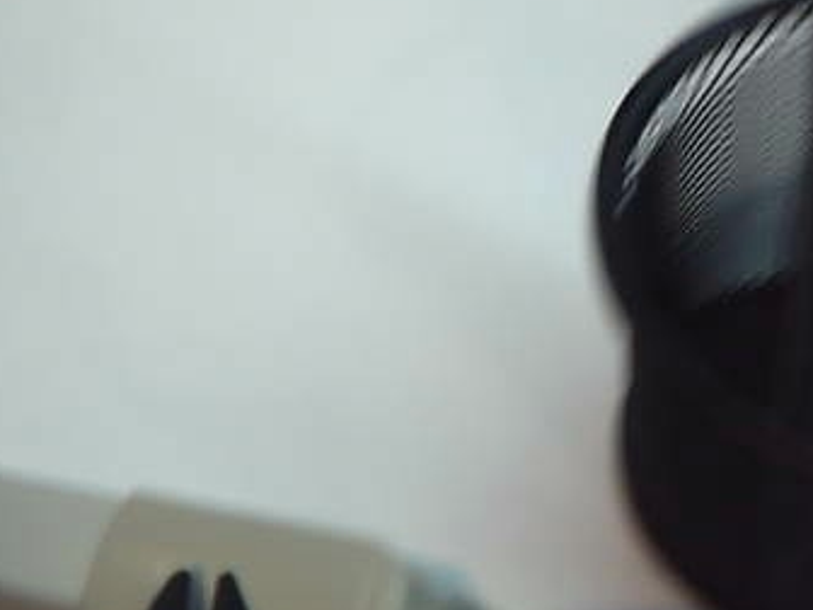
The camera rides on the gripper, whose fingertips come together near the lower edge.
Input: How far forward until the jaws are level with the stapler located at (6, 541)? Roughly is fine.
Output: Approximately 10 cm
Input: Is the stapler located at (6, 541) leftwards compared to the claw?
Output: Yes
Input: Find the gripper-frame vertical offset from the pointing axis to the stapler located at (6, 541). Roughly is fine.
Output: 11 cm down
